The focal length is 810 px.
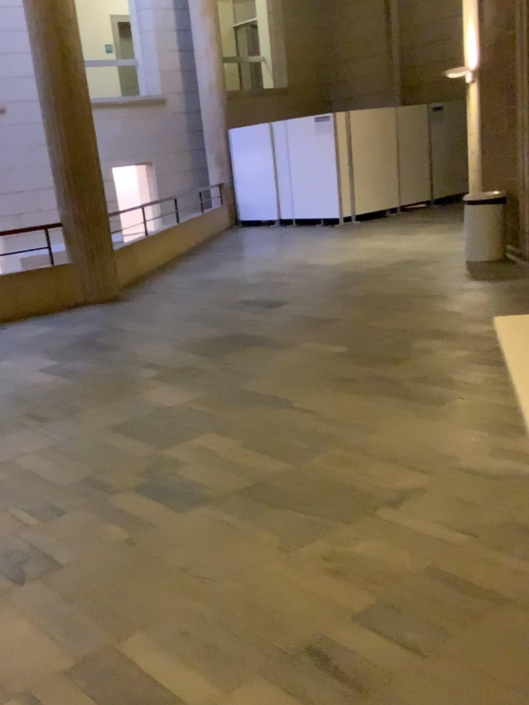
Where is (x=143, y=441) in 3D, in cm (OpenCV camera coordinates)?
(-66, 48, 431)

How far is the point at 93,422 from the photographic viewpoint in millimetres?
4720

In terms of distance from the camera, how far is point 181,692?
88.2 inches

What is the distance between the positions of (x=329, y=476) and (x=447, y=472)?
523 mm

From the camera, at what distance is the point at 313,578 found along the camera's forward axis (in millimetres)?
2796

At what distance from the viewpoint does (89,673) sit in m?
2.36

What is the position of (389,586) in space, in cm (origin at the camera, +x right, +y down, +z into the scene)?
(42, 79, 270)

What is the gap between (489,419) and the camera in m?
4.19

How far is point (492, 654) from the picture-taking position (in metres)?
2.30

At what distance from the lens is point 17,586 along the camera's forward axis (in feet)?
9.57

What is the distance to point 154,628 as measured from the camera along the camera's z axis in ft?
8.44

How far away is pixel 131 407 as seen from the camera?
4.94 meters

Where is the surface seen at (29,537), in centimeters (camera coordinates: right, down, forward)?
(-99, 77, 332)
